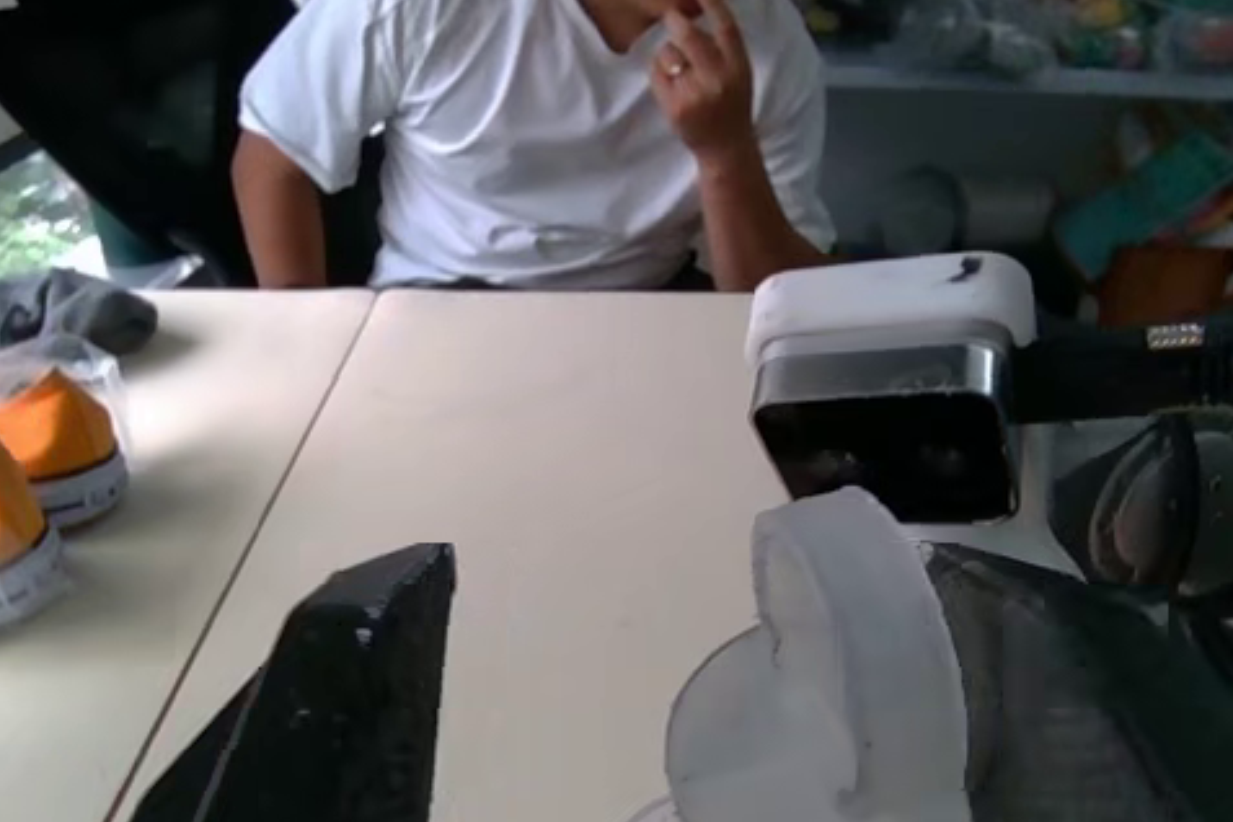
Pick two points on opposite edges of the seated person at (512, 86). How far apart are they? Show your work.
Physical size ≈ 56.6 cm
Opposite edges: (244, 86), (823, 86)
Size in the image = 823 - 244 = 579 px
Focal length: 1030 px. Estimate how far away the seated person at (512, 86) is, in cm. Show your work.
Distance = focal length × physical size / size in the image = 1030 × 56.6 / 579 = 100.7 cm
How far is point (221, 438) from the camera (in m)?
0.566
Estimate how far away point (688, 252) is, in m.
1.076
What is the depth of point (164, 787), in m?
0.069
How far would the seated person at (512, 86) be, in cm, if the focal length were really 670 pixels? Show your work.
Distance = focal length × physical size / size in the image = 670 × 56.6 / 579 = 65.5 cm
